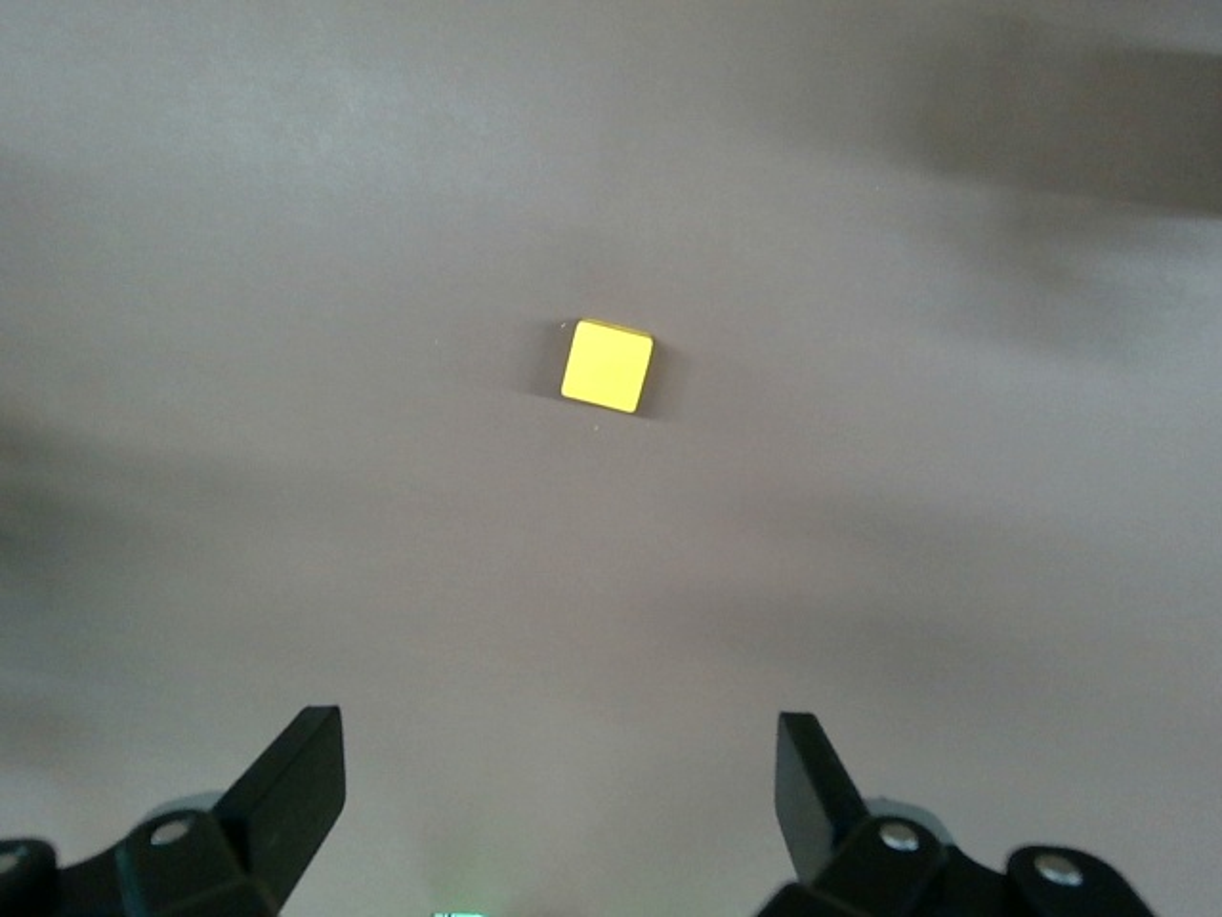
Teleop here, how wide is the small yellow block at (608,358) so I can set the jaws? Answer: about 5.0 centimetres
